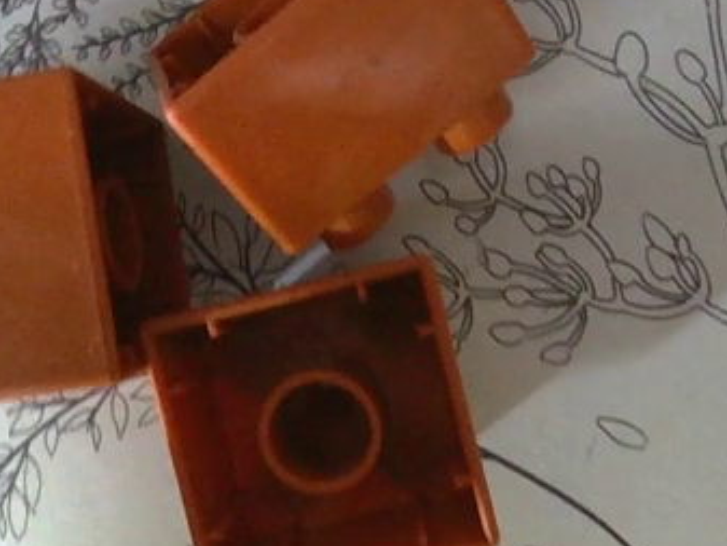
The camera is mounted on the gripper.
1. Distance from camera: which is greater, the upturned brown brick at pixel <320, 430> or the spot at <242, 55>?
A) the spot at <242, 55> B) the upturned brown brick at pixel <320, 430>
B)
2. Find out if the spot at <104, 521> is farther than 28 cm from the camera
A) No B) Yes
A)
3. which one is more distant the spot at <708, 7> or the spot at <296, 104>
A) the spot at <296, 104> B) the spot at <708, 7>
B)
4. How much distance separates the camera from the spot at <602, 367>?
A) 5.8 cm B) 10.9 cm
B)
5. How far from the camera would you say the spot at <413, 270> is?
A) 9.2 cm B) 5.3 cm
A)
